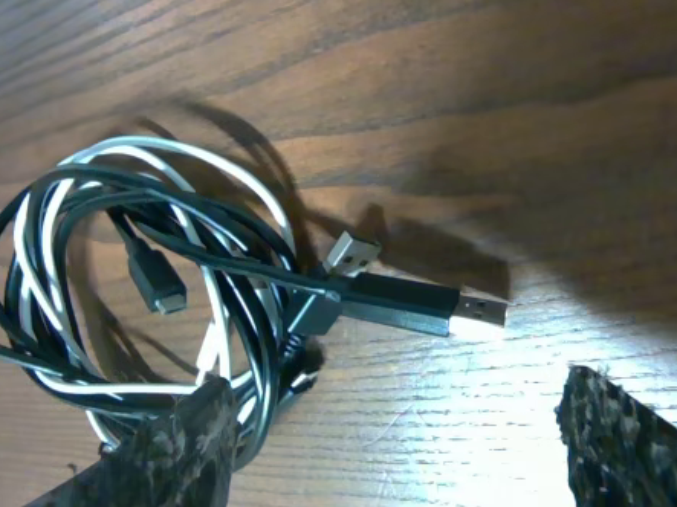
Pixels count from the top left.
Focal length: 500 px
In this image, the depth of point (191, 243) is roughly 15.1 cm.
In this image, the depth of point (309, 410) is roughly 16.2 cm.
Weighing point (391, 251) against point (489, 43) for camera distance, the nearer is point (489, 43).
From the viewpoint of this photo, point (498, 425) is 12.9 cm away.
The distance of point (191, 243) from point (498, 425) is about 10.1 cm.
